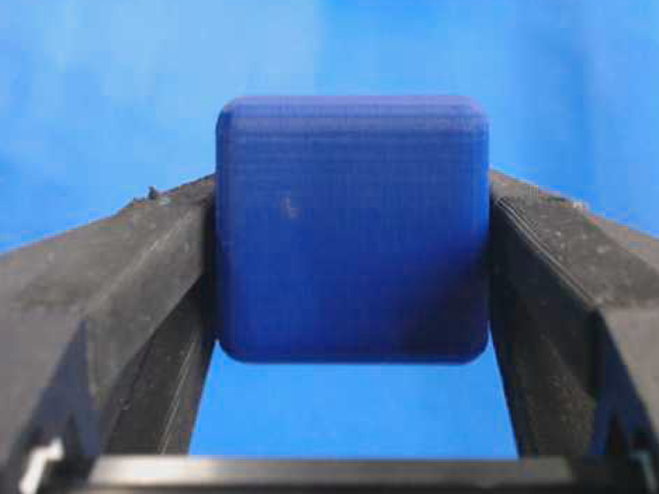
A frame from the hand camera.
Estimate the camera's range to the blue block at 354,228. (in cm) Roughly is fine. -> Depth: 14 cm.
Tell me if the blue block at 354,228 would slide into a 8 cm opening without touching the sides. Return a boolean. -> true
